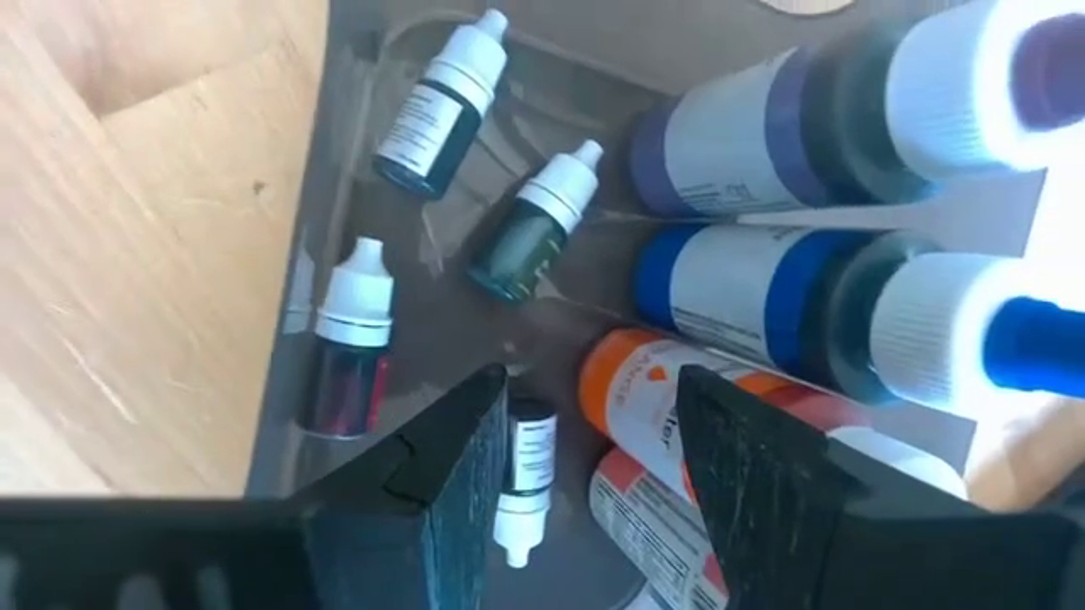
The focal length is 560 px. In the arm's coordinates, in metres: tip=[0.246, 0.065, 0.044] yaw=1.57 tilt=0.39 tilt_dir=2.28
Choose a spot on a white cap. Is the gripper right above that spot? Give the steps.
White cap: pixel (356, 312)
Going straight down, the gripper lands at: (519, 344)
Offset right in the picture ~ -0.045 m
Offset up in the picture ~ 0.013 m
Picture right, in the arm's axes = (cos(yaw), sin(yaw)) = (cos(1.57), sin(1.57)) = (0.001, 1.000)
Picture up, in the arm's axes = (-sin(yaw), cos(yaw)) = (-1.000, 0.001)
Move = offset right * picture right + offset up * picture up = -0.045 * (0.001, 1.000) + 0.013 * (-1.000, 0.001) = (-0.013, -0.045) m
Goal = tip + move = (0.246, 0.065) + (-0.013, -0.045) = (0.233, 0.020) m
Length of the move = sqrt((-0.013)**2 + (-0.045)**2) = 0.047 m
Lined up (within 0.02 m)? 0.047 >= 0.02, so no
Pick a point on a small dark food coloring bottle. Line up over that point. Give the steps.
Small dark food coloring bottle: pixel (336, 415)
Going straight down, the gripper lands at: (519, 344)
Offset right in the picture ~ -0.051 m
Offset up in the picture ~ -0.011 m
Picture right, in the arm's axes = (cos(yaw), sin(yaw)) = (cos(1.57), sin(1.57)) = (0.001, 1.000)
Picture up, in the arm's axes = (-sin(yaw), cos(yaw)) = (-1.000, 0.001)
Move = offset right * picture right + offset up * picture up = -0.051 * (0.001, 1.000) + (-0.011) * (-1.000, 0.001) = (0.011, -0.051) m
Goal = tip + move = (0.246, 0.065) + (0.011, -0.051) = (0.257, 0.014) m
Length of the move = sqrt(0.011**2 + (-0.051)**2) = 0.052 m
Lined up already (within 0.02 m)? 0.052 >= 0.02, so no
